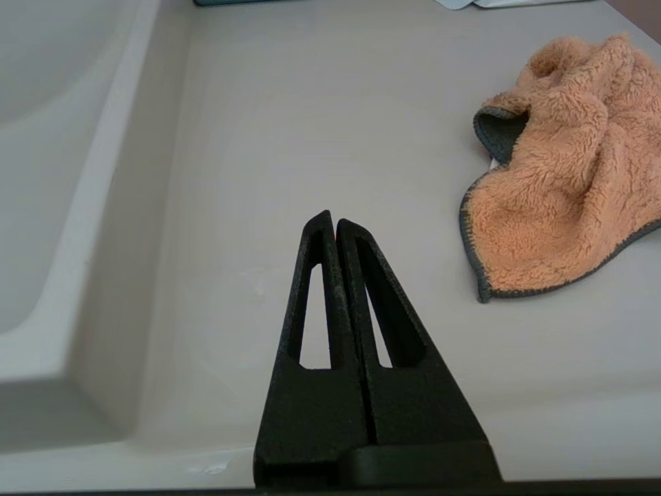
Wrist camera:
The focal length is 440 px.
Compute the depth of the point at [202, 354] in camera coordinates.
approx. 20.6 centimetres
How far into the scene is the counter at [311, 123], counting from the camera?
approx. 29.4 centimetres
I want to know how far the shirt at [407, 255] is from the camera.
not in this picture
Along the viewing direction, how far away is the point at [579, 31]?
approx. 34.6 centimetres
